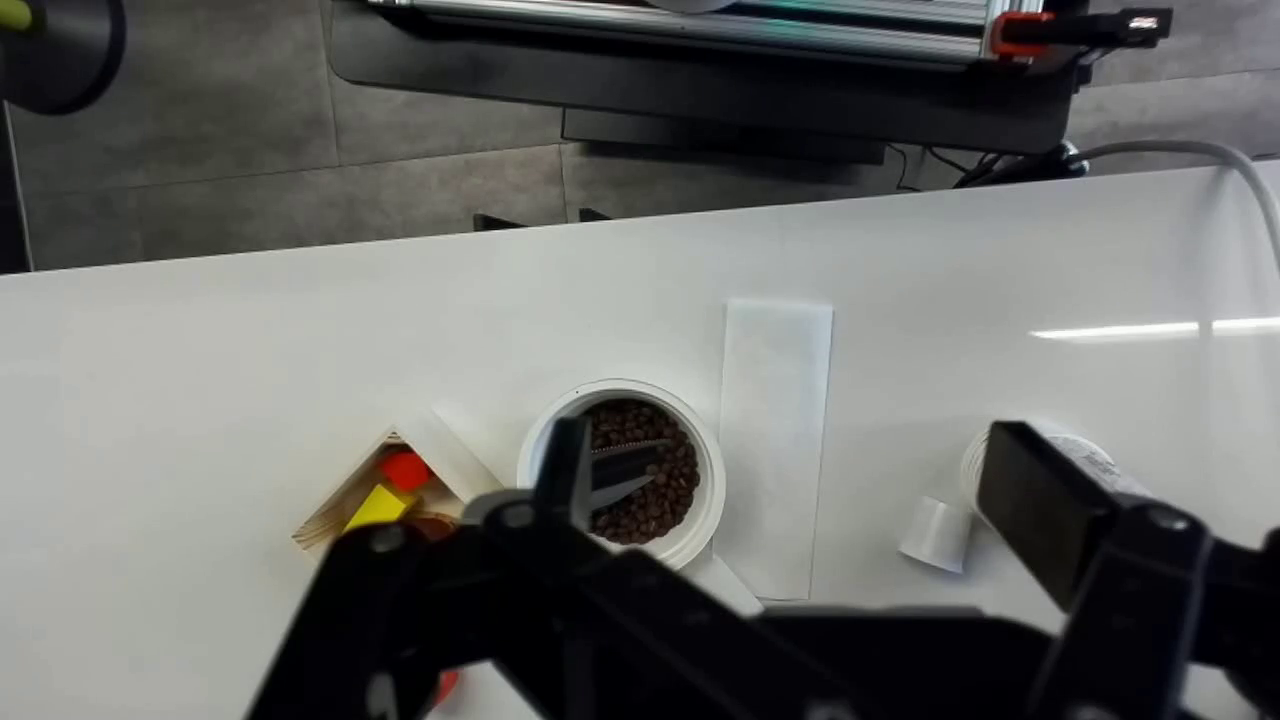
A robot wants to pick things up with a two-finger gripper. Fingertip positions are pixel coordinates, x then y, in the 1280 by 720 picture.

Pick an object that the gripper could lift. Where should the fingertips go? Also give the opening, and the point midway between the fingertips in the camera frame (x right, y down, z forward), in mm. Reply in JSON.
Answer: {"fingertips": [[897, 513], [980, 545]], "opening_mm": 65, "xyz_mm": [224, 127, 561]}

